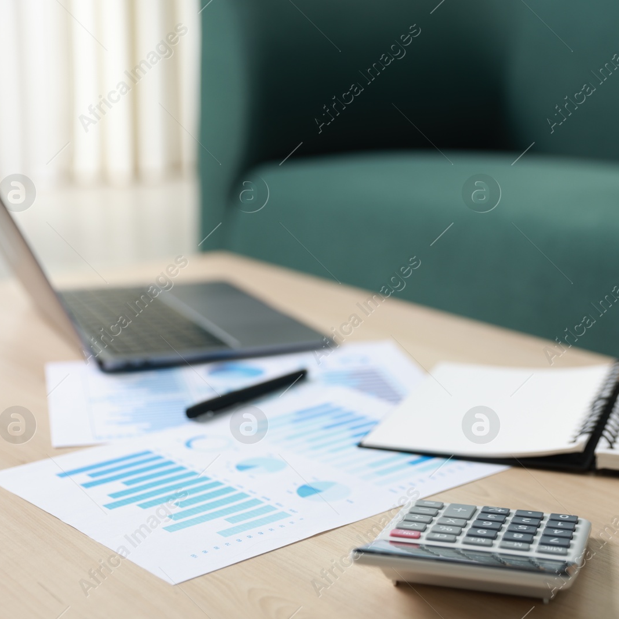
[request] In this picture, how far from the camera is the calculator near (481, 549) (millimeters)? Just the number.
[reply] 630
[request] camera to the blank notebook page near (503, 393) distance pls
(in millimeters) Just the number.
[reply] 861
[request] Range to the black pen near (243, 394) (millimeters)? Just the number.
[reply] 840
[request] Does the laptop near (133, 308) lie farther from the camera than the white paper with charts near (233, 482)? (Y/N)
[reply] Y
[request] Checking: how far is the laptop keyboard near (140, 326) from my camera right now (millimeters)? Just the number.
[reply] 1000
